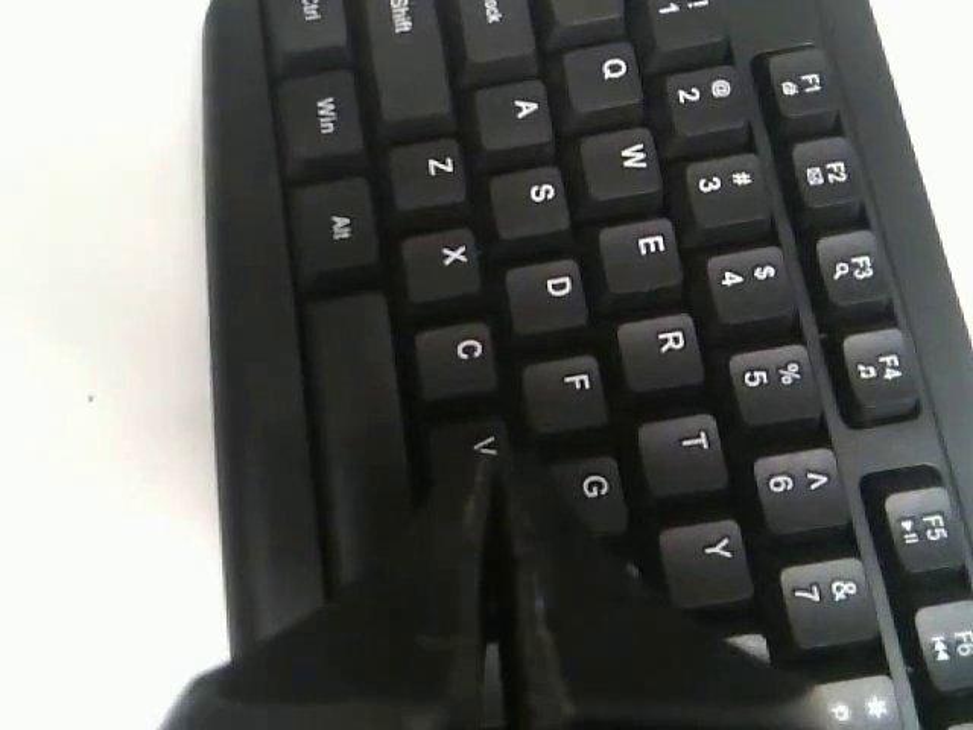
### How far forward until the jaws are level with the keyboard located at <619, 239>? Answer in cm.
4.4cm

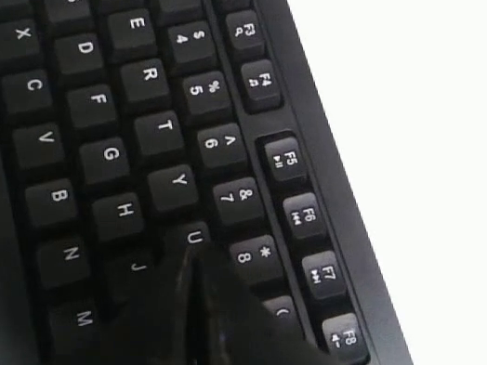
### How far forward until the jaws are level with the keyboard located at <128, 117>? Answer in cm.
5.2cm

